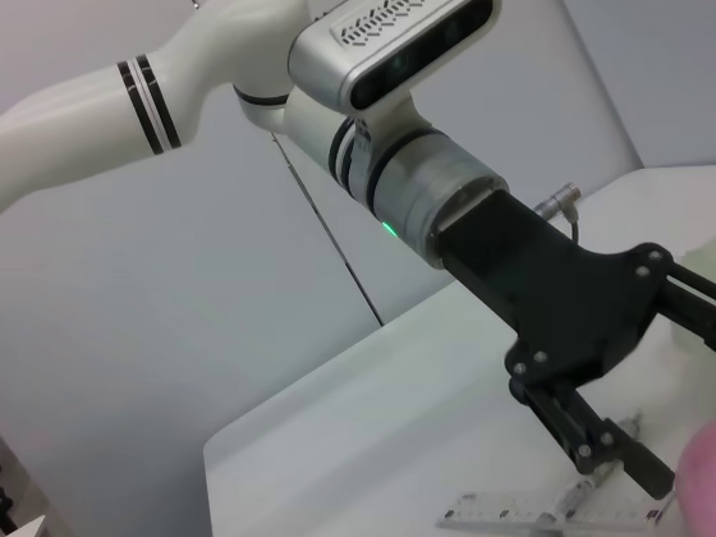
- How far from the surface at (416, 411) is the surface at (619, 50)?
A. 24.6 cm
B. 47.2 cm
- B
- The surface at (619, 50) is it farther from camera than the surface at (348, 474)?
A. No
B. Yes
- B
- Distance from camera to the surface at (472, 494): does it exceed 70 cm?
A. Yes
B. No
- B
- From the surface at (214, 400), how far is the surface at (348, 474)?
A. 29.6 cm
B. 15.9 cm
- A
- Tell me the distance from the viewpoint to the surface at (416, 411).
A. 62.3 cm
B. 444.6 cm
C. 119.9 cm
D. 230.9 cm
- A
